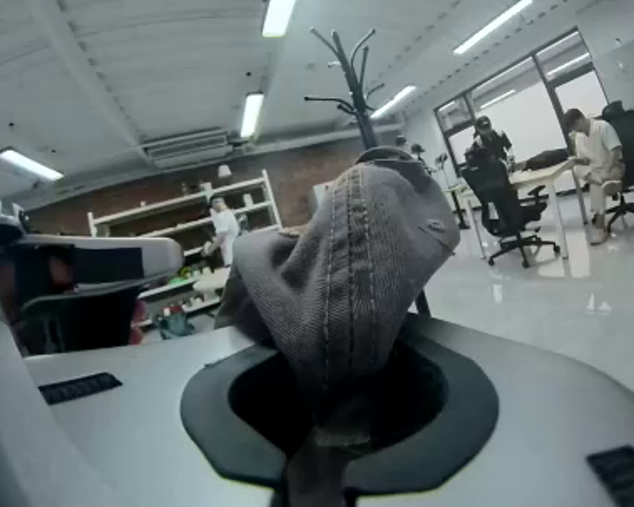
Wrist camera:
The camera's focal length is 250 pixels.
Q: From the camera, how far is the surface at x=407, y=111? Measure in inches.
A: Roughly 182.9 inches from the viewpoint.
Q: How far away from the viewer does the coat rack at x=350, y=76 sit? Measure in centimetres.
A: Approximately 79.1 centimetres.
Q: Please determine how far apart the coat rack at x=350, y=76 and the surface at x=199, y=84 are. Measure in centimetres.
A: 257.5 centimetres or so.
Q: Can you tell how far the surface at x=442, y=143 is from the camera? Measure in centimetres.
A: Its depth is about 448.6 centimetres.
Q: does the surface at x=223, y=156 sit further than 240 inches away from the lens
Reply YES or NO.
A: NO
